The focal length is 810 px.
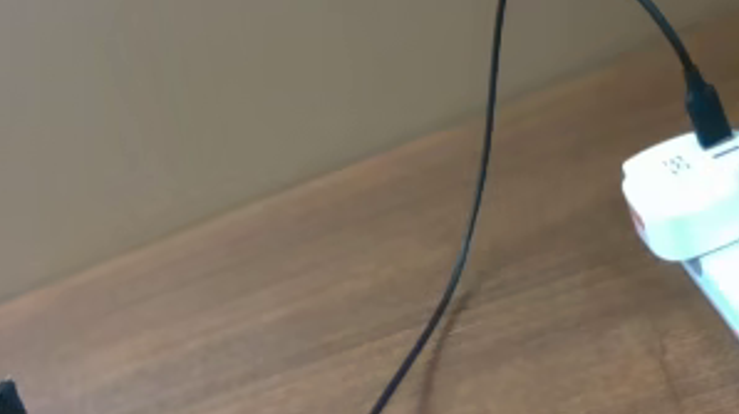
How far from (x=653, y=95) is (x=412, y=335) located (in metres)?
0.241

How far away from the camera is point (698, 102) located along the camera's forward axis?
33.6 centimetres

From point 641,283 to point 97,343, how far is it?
14.71 inches

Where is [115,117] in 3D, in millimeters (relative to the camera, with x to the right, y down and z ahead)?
(-196, -70, 630)

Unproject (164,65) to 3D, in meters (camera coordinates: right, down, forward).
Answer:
(-0.153, -0.107, 0.610)

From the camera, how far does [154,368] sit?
514 millimetres

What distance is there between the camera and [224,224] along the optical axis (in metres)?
0.649

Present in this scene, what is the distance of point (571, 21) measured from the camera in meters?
0.592

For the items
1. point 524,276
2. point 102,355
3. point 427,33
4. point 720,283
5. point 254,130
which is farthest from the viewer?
point 254,130

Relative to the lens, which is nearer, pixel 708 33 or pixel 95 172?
pixel 708 33

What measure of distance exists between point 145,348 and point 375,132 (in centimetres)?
23.3

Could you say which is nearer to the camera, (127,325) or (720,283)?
(720,283)

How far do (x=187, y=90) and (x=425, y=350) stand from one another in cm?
31.1

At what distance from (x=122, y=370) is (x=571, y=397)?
30.4 cm

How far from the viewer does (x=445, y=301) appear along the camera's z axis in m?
0.437

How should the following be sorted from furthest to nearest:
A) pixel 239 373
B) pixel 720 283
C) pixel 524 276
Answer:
pixel 239 373 > pixel 524 276 > pixel 720 283

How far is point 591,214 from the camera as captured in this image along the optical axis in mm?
447

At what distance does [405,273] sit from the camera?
478 mm

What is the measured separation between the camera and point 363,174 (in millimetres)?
615

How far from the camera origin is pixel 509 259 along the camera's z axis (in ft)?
1.460

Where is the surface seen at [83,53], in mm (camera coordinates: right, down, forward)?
(-213, -115, 604)

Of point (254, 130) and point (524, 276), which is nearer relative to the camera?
point (524, 276)

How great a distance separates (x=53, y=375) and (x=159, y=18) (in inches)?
10.21
